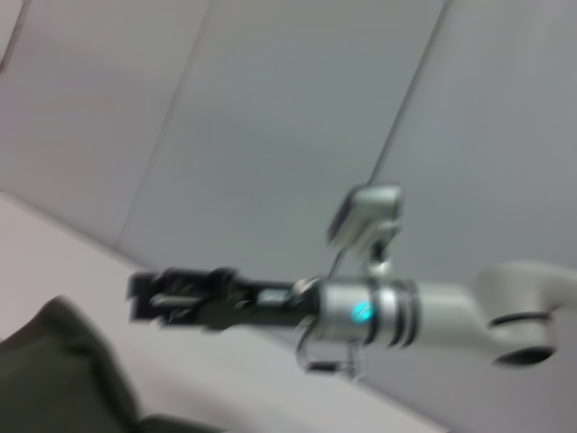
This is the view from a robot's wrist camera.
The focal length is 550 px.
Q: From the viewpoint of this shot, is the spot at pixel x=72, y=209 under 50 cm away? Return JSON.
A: {"result": false}
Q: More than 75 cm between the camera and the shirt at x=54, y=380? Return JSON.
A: {"result": false}
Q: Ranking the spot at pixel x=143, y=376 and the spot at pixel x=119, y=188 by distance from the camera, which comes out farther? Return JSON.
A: {"result": "spot at pixel x=119, y=188"}
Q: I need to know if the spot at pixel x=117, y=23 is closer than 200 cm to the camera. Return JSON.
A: {"result": true}
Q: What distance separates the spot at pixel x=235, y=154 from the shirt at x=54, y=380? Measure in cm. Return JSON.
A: {"result_cm": 51.1}
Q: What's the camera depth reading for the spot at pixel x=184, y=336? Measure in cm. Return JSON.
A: {"result_cm": 73.1}
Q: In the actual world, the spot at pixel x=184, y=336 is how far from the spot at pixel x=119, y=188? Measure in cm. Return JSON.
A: {"result_cm": 36.5}
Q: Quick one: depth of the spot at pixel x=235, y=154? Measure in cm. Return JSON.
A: {"result_cm": 91.7}
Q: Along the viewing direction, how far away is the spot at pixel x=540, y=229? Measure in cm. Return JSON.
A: {"result_cm": 77.3}
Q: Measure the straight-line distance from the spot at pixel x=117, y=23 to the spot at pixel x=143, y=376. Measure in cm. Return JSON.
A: {"result_cm": 68.5}
